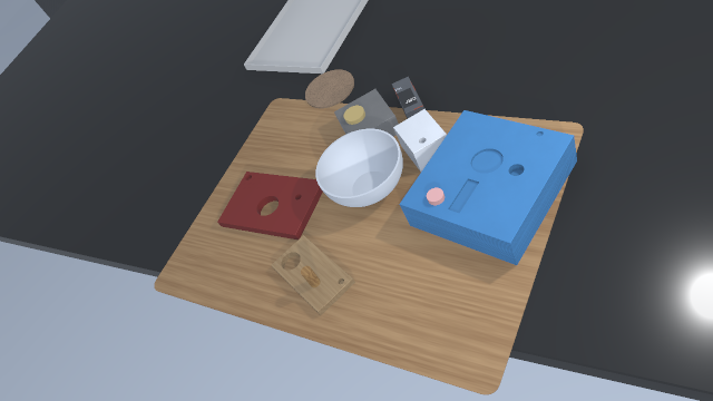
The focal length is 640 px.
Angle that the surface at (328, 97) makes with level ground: 0 deg
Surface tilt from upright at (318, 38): 90 deg
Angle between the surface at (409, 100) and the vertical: 90 deg
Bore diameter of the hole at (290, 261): 3 cm
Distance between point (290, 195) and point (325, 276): 18 cm
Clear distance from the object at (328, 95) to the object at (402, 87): 9 cm
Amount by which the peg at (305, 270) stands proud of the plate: 3 cm
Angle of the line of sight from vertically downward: 43 deg
